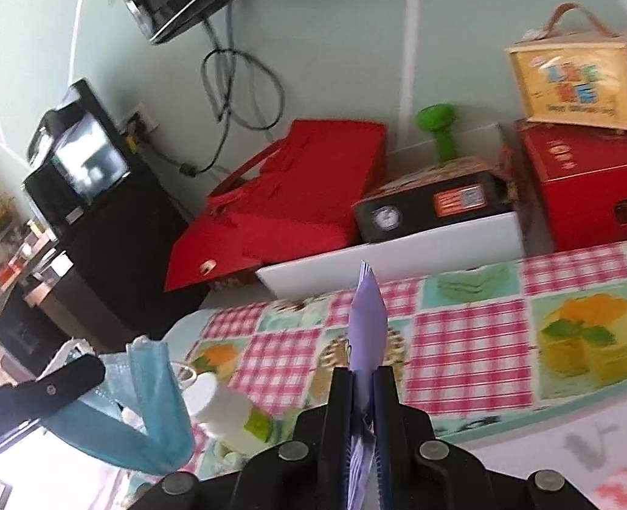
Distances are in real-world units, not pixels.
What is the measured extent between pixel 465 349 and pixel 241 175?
57.4cm

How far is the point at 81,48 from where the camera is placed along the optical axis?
2.603 feet

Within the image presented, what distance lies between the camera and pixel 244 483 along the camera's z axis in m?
0.065

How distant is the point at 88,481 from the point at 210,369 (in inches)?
12.19

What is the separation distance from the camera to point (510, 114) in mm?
585

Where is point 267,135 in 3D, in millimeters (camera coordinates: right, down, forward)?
(-105, -264, 796)

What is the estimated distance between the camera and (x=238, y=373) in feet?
1.585

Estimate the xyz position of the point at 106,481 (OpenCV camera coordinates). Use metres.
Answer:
(-0.330, 0.332, 0.431)

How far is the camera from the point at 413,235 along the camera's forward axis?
0.463 meters

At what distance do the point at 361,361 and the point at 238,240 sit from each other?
0.596 m

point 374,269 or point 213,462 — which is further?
point 374,269

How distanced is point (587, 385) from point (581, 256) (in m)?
0.158

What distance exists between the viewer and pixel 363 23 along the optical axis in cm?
58.1

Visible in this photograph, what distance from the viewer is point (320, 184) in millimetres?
566

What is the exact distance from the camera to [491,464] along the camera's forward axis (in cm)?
23.0

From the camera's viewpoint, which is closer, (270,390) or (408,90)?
(270,390)

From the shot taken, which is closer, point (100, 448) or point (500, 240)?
point (100, 448)
